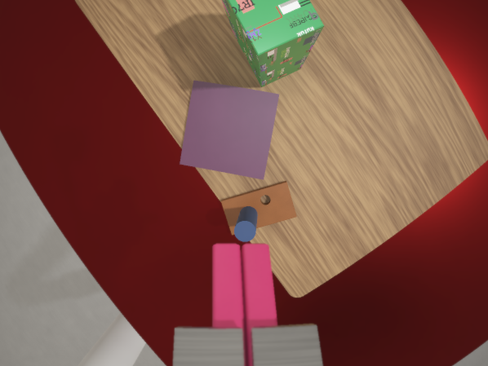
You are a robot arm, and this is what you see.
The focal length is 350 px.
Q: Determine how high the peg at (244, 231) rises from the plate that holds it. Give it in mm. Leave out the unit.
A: 69
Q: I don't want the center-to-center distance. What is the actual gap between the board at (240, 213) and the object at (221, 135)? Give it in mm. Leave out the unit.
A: 10
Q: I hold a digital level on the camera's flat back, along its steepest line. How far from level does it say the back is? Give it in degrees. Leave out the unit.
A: 9
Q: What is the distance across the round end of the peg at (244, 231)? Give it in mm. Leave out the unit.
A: 22
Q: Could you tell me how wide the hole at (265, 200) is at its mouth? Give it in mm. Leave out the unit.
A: 12
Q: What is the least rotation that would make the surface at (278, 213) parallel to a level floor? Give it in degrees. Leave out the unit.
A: 0
